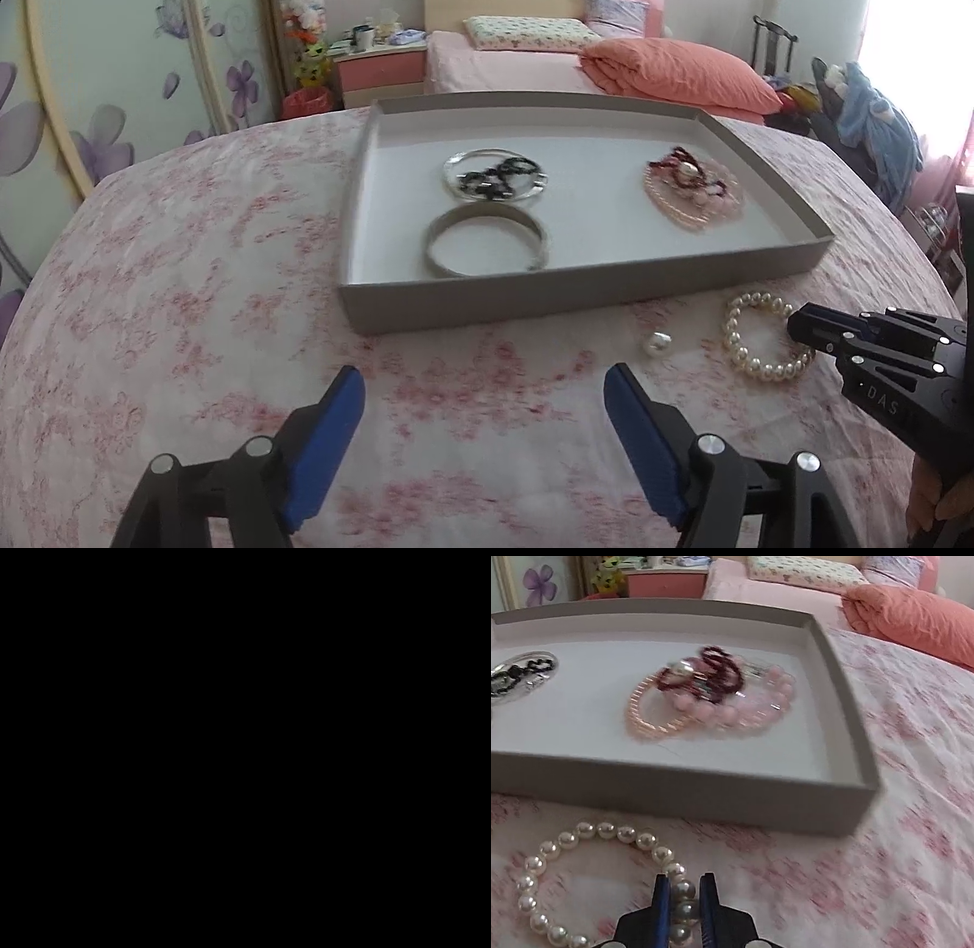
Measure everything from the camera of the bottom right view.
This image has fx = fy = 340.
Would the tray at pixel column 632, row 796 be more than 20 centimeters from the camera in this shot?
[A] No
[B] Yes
A
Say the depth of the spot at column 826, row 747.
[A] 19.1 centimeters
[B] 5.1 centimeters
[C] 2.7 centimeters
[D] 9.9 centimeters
A
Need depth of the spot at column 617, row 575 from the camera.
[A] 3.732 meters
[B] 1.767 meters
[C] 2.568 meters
B
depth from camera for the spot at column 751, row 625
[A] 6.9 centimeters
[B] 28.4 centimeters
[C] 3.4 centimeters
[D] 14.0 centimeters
B
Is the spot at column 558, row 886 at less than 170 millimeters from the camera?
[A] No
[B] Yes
B
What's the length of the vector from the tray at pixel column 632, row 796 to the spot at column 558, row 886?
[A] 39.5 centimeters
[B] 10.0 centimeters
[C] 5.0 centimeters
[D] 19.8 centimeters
C
